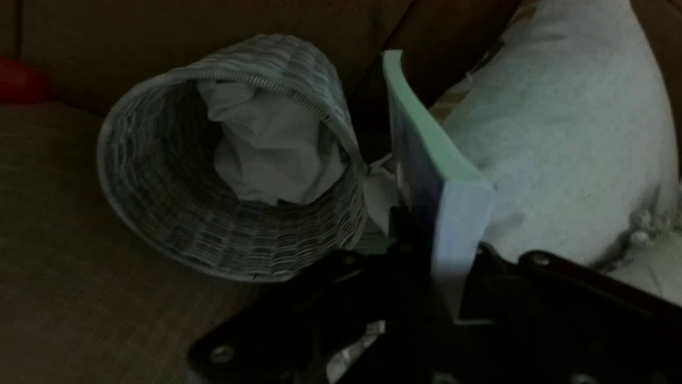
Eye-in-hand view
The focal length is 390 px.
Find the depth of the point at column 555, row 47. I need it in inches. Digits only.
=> 16.9
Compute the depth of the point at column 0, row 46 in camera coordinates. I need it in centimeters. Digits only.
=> 64.5
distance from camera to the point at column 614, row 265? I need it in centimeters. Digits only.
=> 38.3
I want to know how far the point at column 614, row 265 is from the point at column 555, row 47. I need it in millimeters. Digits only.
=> 237
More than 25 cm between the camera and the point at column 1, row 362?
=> Yes
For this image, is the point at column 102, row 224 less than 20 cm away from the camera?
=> No
